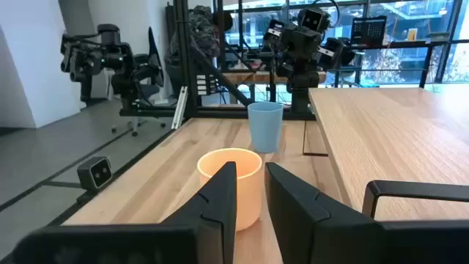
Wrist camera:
How far away is the orange mug from the hand's fingertips in cm?
Answer:
19.8cm
Which side would I find the blue cup on relative to my fingers, left or right?
Answer:
Right
